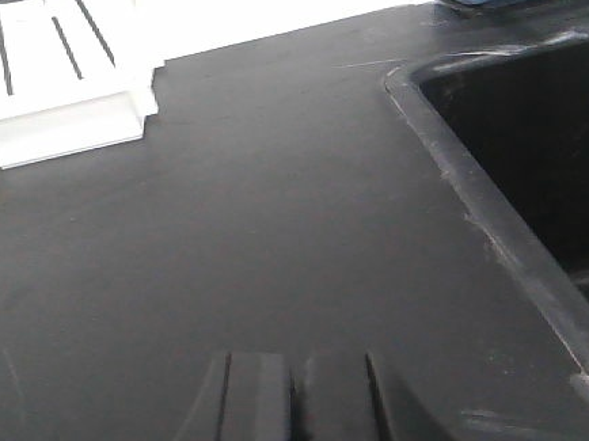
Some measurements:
I'd like the distance from the camera to the sink at (481,212). Round it.

Its depth is about 39 centimetres.

please estimate depth for the spot at (523,0)
Round it.

Maybe 66 centimetres.

Tell me which of the spot at (149,177) and the spot at (478,213) sits nearer to the lens.

Closer: the spot at (478,213)

Tell me how far it is between the sink at (481,212) and the spot at (149,177). Round it.

About 27 centimetres, straight-line.

Between the spot at (437,201) and the spot at (534,103), which is nearer the lens?

the spot at (437,201)

Distance, the spot at (534,103) to the spot at (437,201)? Round it.

Just about 25 centimetres.

So how far away from us is the spot at (395,92) in this picture? Round it.

About 54 centimetres from the camera.

The spot at (523,0) and the spot at (395,92): distance? Round it.

It's about 21 centimetres.

